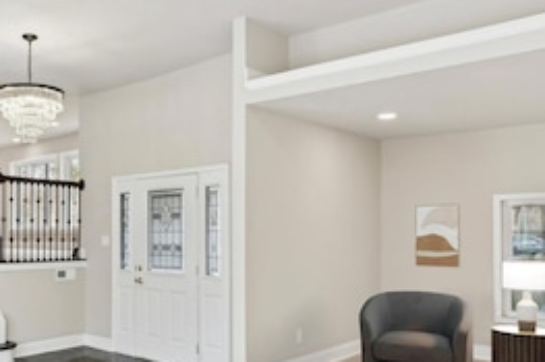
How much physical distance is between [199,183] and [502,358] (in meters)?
3.09

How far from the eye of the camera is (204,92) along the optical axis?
6.31 meters

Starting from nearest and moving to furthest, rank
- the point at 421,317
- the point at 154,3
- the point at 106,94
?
the point at 154,3 → the point at 421,317 → the point at 106,94

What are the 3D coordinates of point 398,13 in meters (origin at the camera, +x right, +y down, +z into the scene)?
(1.01, -1.41, 5.67)

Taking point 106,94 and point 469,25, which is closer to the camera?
point 469,25

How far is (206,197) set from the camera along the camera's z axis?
6.10 m

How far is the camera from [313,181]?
21.5 feet

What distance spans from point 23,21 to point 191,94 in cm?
197

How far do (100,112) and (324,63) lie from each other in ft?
10.0

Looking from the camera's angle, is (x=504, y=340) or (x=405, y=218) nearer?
(x=504, y=340)

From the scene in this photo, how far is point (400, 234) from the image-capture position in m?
7.71

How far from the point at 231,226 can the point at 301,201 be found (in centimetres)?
91

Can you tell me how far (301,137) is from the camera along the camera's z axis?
636cm

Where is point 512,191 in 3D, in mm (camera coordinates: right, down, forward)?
(2455, 161, 7069)

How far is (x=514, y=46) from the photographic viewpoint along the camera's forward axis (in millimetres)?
4495

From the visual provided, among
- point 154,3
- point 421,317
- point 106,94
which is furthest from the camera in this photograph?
point 106,94

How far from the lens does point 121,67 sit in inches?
251

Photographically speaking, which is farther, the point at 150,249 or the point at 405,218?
the point at 405,218

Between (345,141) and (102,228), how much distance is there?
3015mm

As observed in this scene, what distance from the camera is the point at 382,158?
25.9ft

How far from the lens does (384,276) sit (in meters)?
7.75

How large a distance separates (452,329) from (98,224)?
405cm

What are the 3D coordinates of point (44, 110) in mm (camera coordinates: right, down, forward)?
(-2072, -649, 5159)
